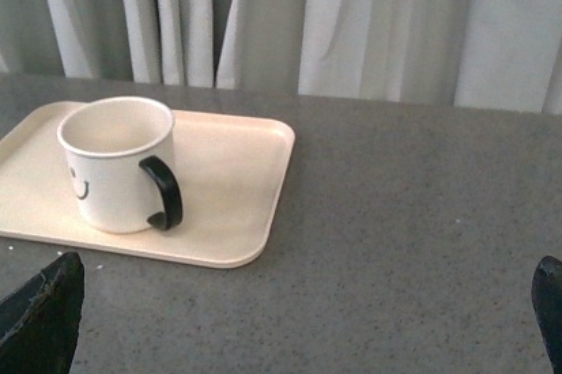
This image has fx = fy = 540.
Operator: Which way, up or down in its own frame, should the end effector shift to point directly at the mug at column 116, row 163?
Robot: down
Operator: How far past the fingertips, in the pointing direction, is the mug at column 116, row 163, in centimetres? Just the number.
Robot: 28.3
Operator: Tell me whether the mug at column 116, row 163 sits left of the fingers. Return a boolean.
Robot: true
